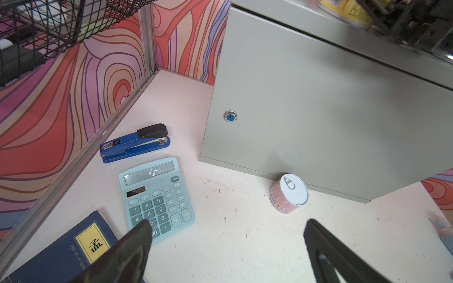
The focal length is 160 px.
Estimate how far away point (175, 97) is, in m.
0.554
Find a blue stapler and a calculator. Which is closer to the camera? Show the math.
Blue stapler: pixel (150, 139), depth ~ 38.4 cm
Calculator: pixel (156, 201), depth ~ 32.4 cm
Comparison: 32.4 < 38.4
Closer: calculator
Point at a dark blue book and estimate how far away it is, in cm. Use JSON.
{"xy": [66, 257], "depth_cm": 25.2}
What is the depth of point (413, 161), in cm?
33.9
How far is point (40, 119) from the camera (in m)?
0.304
